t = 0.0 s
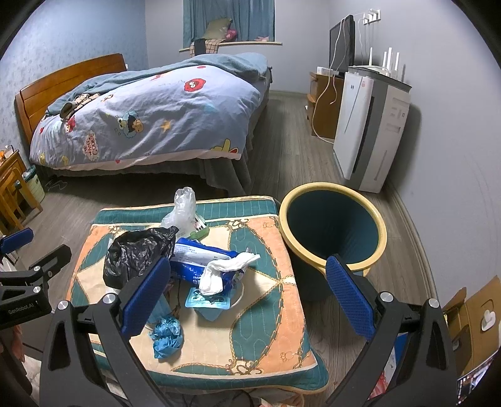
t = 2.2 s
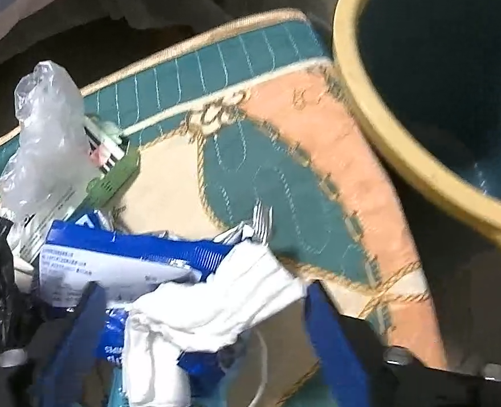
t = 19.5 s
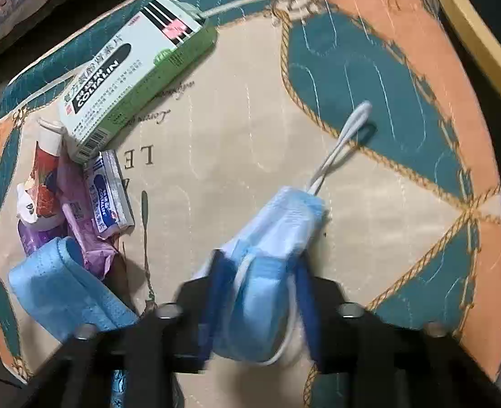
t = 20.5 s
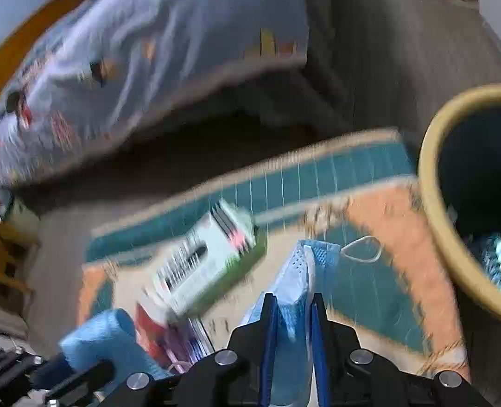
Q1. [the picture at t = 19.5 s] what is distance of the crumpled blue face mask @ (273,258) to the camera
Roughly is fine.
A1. 114 mm.

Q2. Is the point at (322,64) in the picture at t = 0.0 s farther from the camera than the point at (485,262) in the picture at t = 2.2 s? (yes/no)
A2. Yes.

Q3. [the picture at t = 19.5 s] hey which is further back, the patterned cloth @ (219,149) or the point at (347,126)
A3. The patterned cloth @ (219,149).

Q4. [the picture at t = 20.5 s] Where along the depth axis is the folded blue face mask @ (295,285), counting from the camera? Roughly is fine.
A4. 120 mm.

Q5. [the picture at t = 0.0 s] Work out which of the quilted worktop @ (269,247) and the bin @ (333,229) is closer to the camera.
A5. The quilted worktop.

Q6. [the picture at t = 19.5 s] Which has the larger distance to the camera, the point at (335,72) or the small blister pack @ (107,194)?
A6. The small blister pack @ (107,194).

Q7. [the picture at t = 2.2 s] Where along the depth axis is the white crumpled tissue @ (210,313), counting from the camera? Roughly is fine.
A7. 126 mm.

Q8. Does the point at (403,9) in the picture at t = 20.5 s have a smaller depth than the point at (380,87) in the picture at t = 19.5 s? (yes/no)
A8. No.

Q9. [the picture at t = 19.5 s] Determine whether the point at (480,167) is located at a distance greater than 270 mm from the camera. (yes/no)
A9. No.

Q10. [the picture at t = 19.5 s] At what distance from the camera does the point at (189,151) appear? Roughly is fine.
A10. 161 mm.

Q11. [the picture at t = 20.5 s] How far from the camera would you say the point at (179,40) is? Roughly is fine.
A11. 384 mm.

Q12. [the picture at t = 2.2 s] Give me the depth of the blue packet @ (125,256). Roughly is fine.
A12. 162 mm.

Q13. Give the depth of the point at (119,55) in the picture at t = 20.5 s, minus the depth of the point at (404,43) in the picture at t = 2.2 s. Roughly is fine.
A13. 190 mm.

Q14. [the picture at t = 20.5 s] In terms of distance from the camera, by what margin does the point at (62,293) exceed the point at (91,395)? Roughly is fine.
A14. 772 mm.

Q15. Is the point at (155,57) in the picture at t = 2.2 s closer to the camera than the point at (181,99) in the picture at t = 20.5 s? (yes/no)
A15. Yes.

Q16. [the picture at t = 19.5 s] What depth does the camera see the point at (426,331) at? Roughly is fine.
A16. 63 mm.

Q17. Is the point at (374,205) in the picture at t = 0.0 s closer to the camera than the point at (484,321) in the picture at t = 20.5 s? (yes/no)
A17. No.

